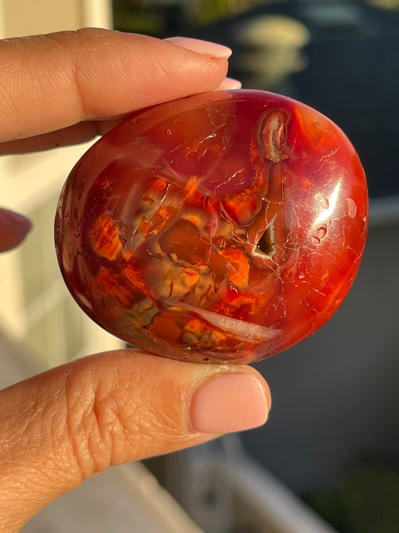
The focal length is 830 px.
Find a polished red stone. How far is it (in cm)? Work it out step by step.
Location: (215, 227)
Opposite edges: (59, 261), (366, 193)
Span in pixels = sqrt((366 - 59)**2 + (261 - 193)**2) = 314 px
Physical span ~ 5.9 cm
Distance = focal length * physical span / span in pixels = 830 * 5.9 / 314 = 15.6 cm
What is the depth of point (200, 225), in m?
0.151
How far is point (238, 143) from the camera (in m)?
0.154
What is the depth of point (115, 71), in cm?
18.1
